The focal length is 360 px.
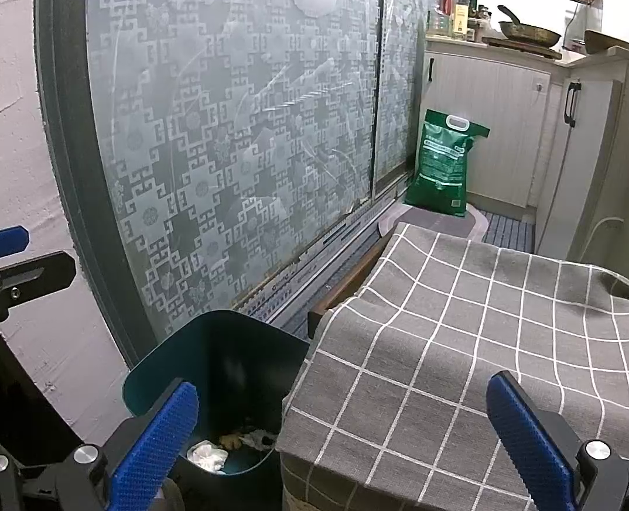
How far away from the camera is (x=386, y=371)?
21.2cm

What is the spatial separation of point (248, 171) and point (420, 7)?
1239 mm

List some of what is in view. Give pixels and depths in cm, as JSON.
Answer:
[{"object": "grey checked cloth", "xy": [488, 346], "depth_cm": 23.5}]

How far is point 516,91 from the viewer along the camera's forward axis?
114.9 cm

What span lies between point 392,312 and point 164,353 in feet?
1.134

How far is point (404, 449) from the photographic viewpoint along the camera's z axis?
0.183 m

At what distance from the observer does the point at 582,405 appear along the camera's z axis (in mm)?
163

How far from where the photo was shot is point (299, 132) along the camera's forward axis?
0.770 m

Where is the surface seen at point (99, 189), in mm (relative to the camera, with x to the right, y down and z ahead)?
(-281, -88, 403)

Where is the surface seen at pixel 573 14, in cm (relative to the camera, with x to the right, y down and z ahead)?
(123.0, -122.1, 111.8)

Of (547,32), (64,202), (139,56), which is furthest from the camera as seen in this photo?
(547,32)

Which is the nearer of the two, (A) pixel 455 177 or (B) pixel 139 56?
(B) pixel 139 56

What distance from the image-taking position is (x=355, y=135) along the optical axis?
100.6cm

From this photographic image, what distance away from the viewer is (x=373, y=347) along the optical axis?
0.222 metres

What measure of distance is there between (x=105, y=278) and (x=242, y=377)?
277mm

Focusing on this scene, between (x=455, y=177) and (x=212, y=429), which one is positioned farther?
(x=455, y=177)

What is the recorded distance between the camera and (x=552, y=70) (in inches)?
40.19

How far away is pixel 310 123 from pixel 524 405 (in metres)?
0.801
